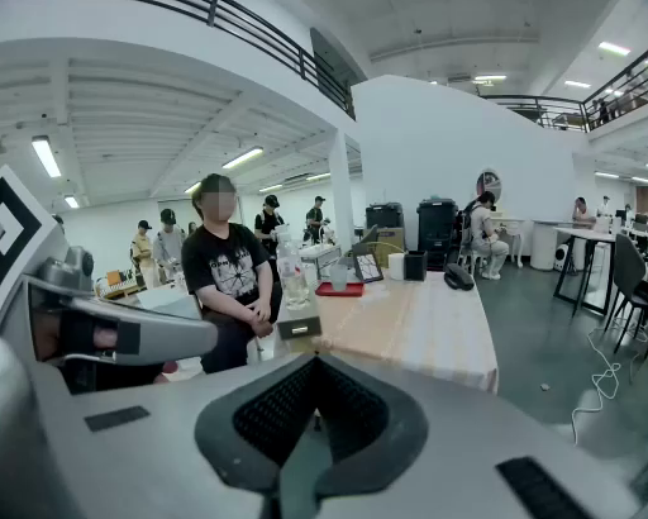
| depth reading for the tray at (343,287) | 0.78 m |
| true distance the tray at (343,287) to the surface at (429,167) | 3.07 m |
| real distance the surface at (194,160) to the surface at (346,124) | 2.91 m |
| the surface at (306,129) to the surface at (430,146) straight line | 2.14 m |
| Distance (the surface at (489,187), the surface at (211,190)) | 3.61 m |
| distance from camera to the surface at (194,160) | 2.98 m |
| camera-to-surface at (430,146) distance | 2.66 m |
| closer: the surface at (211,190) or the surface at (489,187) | the surface at (211,190) |
